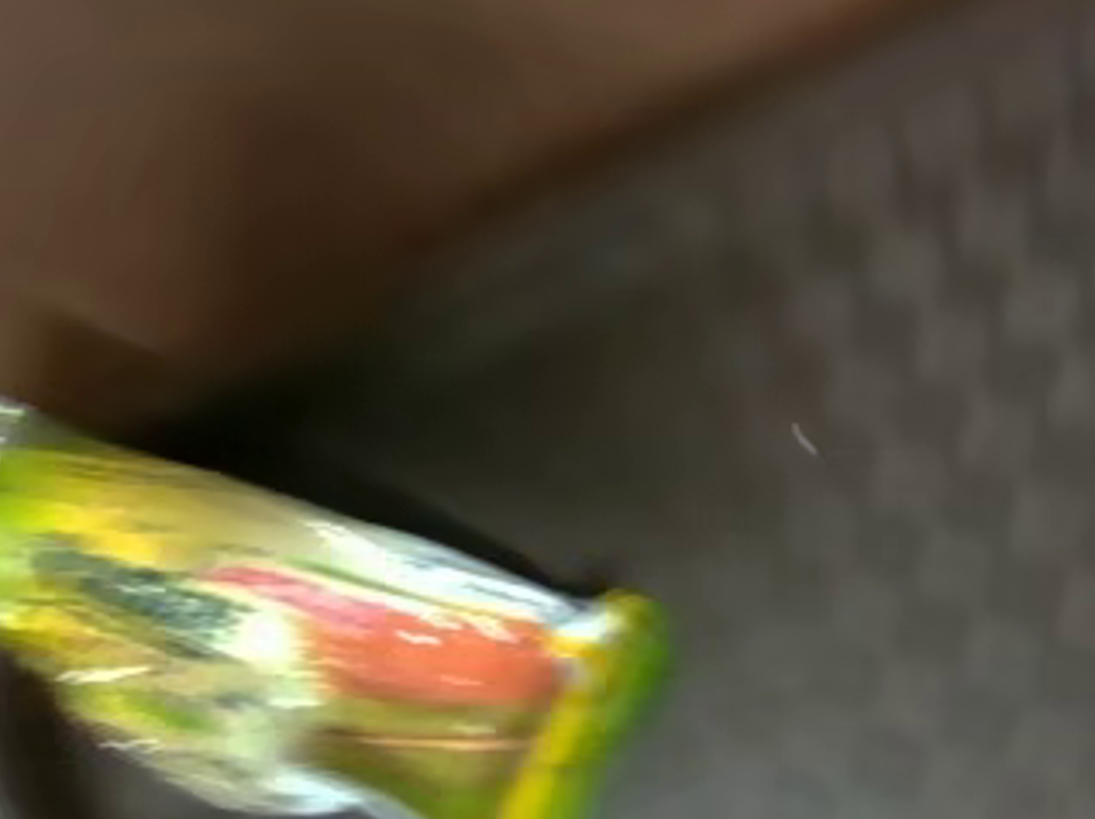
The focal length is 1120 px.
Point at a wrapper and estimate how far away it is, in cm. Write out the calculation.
Location: (304, 658)
Endpoints: (215, 803), (306, 507)
Apparent span = sqrt((306 - 215)^2 + (803 - 507)^2) = 310 px
True span: about 6.0 cm
Distance = focal length * true span / apparent span = 1120 * 6.0 / 310 = 21.7 cm
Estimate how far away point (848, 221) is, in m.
0.212
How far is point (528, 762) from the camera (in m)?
0.203
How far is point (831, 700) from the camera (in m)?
0.207
